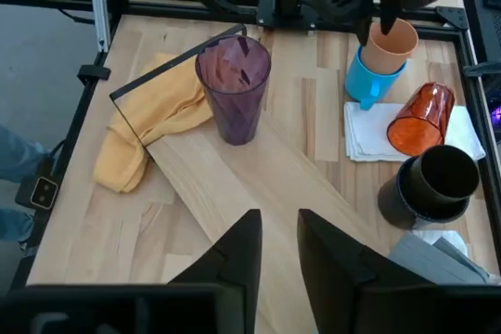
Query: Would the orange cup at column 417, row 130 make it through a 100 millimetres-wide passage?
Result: yes
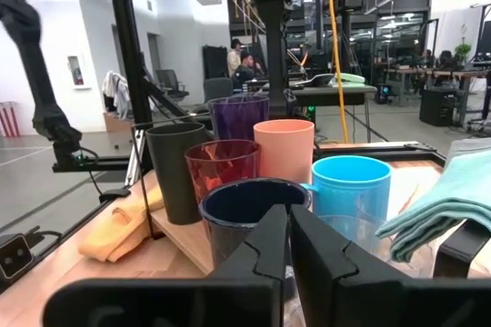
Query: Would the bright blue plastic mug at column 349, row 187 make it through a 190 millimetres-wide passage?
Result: yes
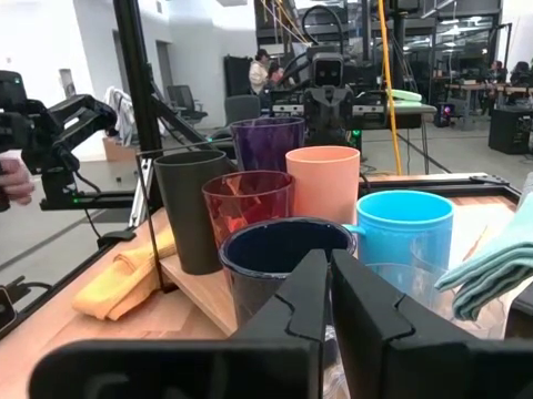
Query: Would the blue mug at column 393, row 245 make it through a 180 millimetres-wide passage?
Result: yes
